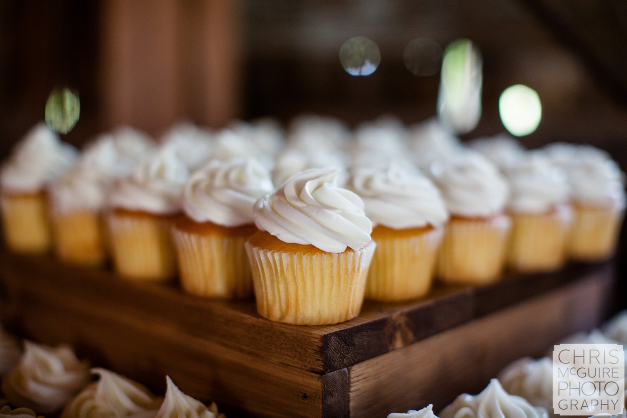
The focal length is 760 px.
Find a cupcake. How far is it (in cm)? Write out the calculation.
Position in the image: (309, 251)
Opposite edges: (306, 323), (316, 169)
Size in the image = sqrt((316 - 306)**2 + (323 - 169)**2) = 154 px
Actual size ~ 8.2 cm
Depth = focal length * actual size / size in the image = 760 * 8.2 / 154 = 40.5 cm
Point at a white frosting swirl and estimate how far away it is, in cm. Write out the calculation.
Position in the image: (314, 212)
Opposite edges: (257, 201), (371, 223)
Size in the image = sqrt((371 - 257)**2 + (223 - 201)**2) = 116 px
Actual size ~ 6.2 cm
Depth = focal length * actual size / size in the image = 760 * 6.2 / 116 = 40.6 cm
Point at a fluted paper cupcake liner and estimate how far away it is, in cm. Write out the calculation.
Position in the image: (309, 284)
Opposite edges: (254, 285), (365, 284)
Size in the image = sqrt((365 - 254)**2 + (285 - 284)**2) = 111 px
Actual size ~ 5.9 cm
Depth = focal length * actual size / size in the image = 760 * 5.9 / 111 = 40.4 cm
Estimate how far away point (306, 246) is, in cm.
40.1
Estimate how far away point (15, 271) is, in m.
0.58
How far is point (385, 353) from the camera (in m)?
0.42
